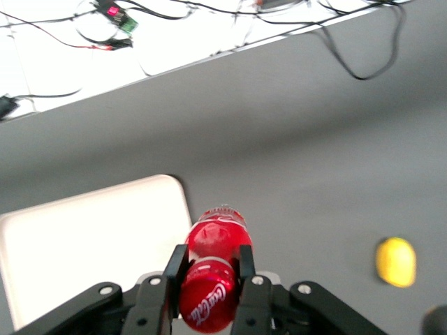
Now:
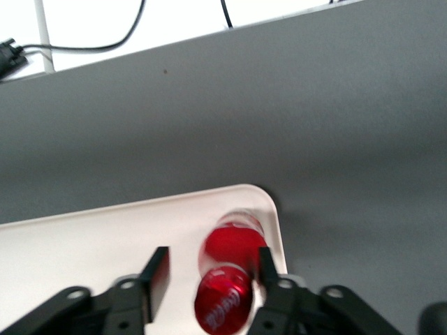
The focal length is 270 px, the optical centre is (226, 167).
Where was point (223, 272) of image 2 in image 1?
moved
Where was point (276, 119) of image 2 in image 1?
[177, 134]
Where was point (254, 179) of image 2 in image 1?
[167, 170]
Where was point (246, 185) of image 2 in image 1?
[161, 175]
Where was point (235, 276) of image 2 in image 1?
moved
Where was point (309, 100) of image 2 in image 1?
[197, 120]
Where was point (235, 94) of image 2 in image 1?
[152, 120]
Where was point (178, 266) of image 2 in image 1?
[127, 226]
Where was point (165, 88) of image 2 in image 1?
[109, 119]
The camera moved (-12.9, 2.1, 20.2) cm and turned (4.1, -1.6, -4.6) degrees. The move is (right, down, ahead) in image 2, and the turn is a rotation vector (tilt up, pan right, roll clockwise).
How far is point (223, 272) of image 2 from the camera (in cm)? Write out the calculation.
In image 1: it moved, so can't triangulate
Estimated depth ~ 12.5 cm
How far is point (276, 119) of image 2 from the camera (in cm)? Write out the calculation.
In image 1: (177, 134)
Lens distortion: small
With the camera's turn undone = (177, 134) rotated by (-4.1, 1.6, 4.6) degrees = (187, 150)
Shift in x = 187 - 276 = -89 px
Pixels from centre = 187 - 226 = -39 px
Depth = (focal length * move right - pixels from centre * move ahead) / shift = (270 * (-12.9) - (-39) * 20.2) / (-89) = (-3483 - (-787.8)) / (-89) = -2695.2 / (-89) = 30.3 cm
